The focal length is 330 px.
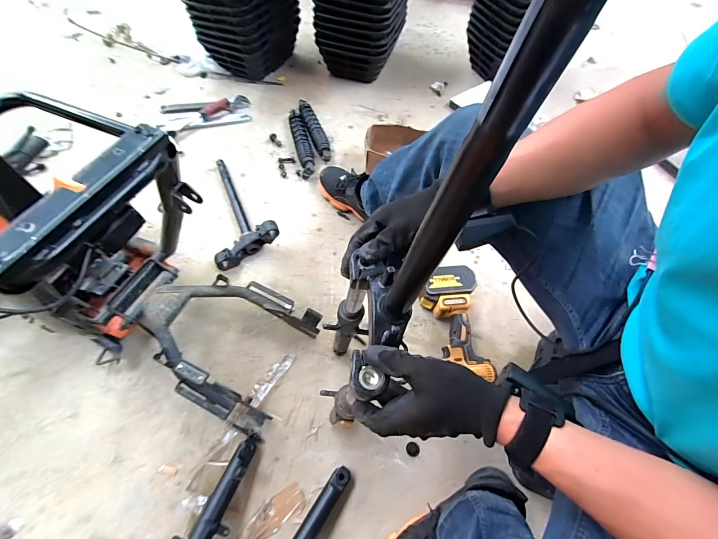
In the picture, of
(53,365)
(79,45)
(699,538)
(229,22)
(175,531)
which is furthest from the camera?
(79,45)

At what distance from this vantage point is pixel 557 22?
4.70 inches

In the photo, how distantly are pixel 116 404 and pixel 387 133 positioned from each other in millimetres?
927

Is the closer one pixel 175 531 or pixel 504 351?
pixel 175 531

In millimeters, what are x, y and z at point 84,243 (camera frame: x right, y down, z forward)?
(-273, -26, 328)

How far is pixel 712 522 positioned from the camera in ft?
0.69

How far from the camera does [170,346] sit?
2.016 feet

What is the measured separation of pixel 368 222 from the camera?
42.5 centimetres

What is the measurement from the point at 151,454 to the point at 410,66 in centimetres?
146.1

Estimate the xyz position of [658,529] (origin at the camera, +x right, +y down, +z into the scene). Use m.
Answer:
(0.201, 0.174, 0.222)

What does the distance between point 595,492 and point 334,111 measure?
1.16m

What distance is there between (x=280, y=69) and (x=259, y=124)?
0.28m

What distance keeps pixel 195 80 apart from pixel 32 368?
3.423 ft

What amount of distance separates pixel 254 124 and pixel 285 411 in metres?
0.91

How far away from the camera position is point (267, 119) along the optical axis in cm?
111.9

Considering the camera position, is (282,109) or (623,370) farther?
(282,109)

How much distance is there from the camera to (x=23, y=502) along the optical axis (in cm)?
57.1

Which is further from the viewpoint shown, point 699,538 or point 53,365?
point 53,365

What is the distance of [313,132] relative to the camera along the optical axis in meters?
1.02

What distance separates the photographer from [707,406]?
8.80 inches

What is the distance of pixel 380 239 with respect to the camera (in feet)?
1.31

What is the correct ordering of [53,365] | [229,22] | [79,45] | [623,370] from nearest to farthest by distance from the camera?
[623,370], [53,365], [229,22], [79,45]

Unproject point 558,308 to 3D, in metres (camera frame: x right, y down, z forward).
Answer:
(0.278, 0.053, 0.460)
